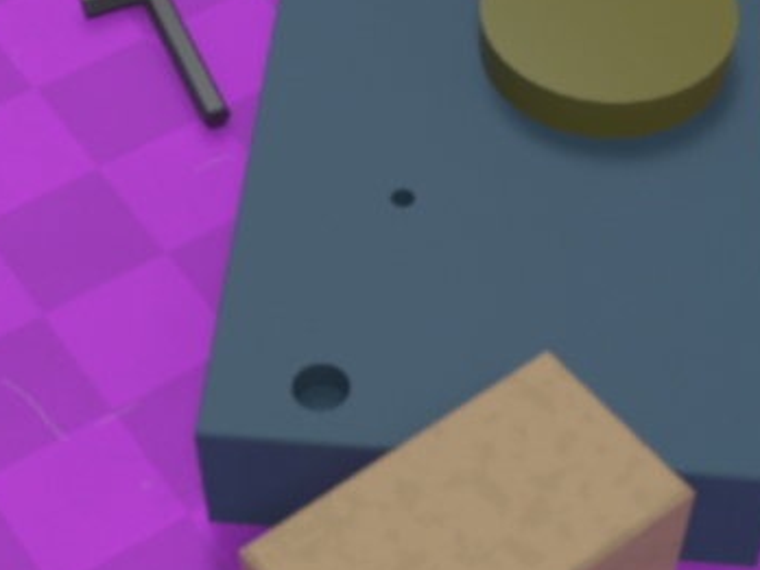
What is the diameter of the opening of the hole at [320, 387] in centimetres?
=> 1cm
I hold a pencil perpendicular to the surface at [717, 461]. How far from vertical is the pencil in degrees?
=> 1°
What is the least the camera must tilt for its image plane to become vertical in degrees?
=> 51°
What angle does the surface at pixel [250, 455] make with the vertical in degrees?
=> 0°
